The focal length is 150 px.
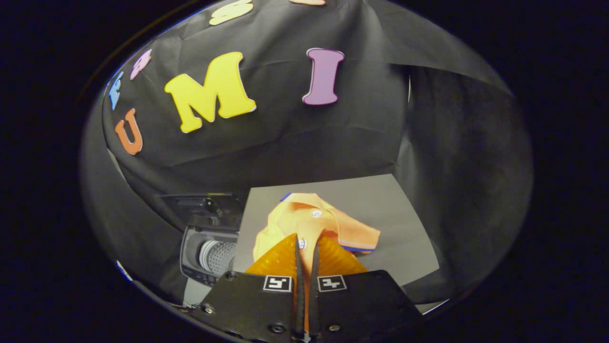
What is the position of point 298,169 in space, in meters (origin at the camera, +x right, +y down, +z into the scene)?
(-0.053, -0.023, 0.747)

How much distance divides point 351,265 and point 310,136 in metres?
0.61

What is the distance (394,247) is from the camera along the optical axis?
0.20 metres

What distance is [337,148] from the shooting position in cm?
68.8

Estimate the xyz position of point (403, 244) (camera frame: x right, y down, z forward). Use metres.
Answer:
(0.167, 0.145, 0.204)

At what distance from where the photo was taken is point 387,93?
1.498 ft

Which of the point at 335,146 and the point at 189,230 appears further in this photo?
the point at 335,146

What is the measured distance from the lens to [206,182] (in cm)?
70.8

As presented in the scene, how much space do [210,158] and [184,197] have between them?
0.34 meters

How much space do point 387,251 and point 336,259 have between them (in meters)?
0.17

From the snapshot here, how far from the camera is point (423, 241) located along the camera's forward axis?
19.5 centimetres

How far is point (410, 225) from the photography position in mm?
229

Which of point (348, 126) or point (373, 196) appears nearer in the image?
point (373, 196)

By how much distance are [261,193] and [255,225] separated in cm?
9.7

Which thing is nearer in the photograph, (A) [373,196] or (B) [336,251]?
(B) [336,251]

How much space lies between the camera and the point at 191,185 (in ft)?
2.30

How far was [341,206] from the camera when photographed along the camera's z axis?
0.958 ft
